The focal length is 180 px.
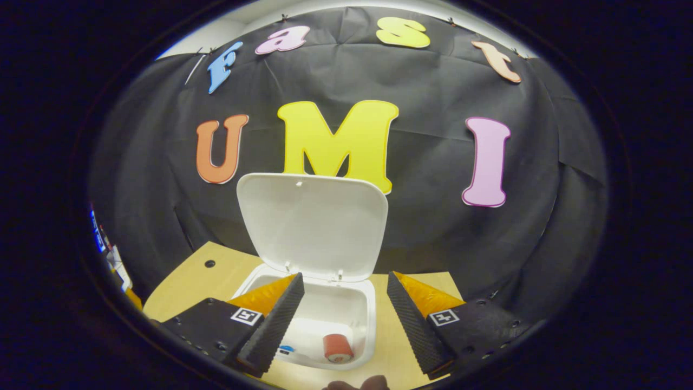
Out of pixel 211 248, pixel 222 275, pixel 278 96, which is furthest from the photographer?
pixel 211 248

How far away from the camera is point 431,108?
34.4 cm

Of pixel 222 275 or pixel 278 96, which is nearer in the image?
pixel 278 96

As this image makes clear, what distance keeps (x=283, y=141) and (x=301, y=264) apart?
39.3cm

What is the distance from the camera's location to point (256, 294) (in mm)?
98

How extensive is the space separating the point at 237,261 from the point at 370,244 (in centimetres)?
60.6

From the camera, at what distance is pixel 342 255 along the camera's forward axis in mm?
204

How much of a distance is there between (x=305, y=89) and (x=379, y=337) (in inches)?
29.95

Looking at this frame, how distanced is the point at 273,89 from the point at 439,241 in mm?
733

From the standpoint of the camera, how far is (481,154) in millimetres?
354

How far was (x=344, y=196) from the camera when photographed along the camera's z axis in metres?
0.159

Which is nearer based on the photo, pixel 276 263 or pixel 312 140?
pixel 276 263

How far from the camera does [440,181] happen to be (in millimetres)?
415

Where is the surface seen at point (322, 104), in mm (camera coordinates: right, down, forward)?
(-56, -323, 388)

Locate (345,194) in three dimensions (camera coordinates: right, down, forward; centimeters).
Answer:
(0.1, -1.9, 15.8)

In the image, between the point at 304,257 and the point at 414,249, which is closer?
the point at 304,257

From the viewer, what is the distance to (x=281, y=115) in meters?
0.410

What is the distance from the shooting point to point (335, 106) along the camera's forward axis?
385 millimetres

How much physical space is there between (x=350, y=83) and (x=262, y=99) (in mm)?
268

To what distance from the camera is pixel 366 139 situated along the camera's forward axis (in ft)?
1.342

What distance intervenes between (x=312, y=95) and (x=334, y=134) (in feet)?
0.497

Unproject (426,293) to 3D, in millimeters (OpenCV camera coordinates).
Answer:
(55, 61, 98)

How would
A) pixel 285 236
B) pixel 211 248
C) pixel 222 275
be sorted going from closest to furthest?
pixel 285 236 < pixel 222 275 < pixel 211 248
